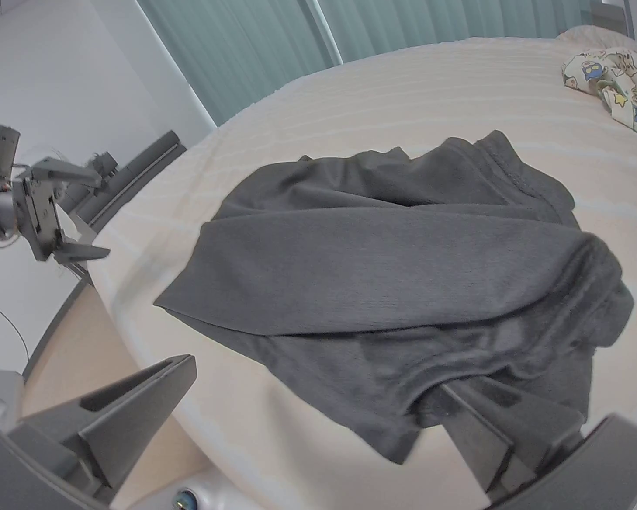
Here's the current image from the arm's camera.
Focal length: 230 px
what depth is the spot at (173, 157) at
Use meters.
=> 1.830
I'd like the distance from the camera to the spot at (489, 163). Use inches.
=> 5.4
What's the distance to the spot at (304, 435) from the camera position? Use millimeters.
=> 96
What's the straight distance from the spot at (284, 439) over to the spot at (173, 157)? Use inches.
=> 96.9
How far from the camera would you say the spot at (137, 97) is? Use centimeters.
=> 144.1
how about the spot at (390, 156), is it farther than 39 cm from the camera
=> nope
